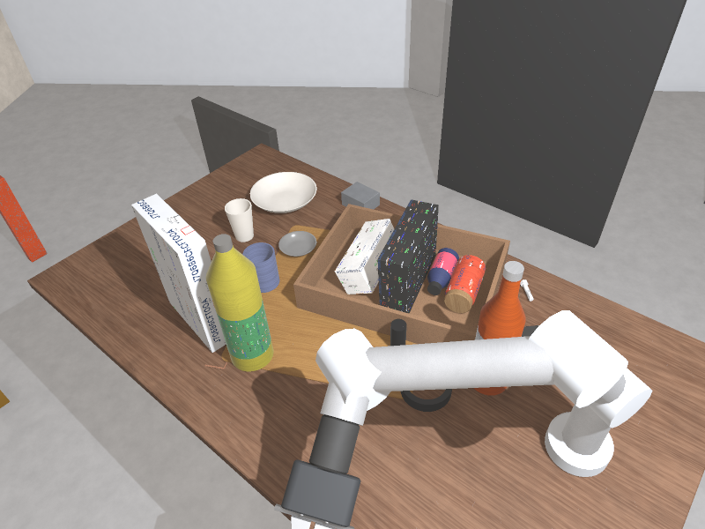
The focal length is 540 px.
The camera is separated from the bowl at column 297, row 243 by 54 in.
The camera sees the cylinder at column 398, row 332 at a depth of 42 in.
The camera's distance to the cup at column 241, row 220 comes out to 52 in.
Looking through the camera, the point at column 678, row 495 is about 35 in away.
From where the picture was taken, the bottle at column 441, row 270 is about 47 in away.
From where the picture was taken, the point at column 173, row 255 is about 38 in away.
Relative to the camera, the point at column 201, row 279 sits at a depth of 39 in.
